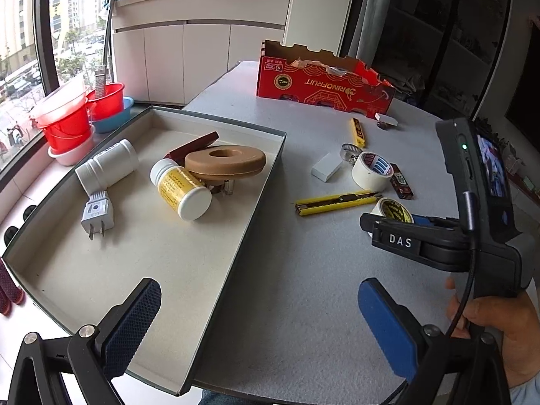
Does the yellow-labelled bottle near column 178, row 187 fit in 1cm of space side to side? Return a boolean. False
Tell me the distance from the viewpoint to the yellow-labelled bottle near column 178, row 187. 19.1cm
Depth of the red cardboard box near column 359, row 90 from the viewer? 40.3cm
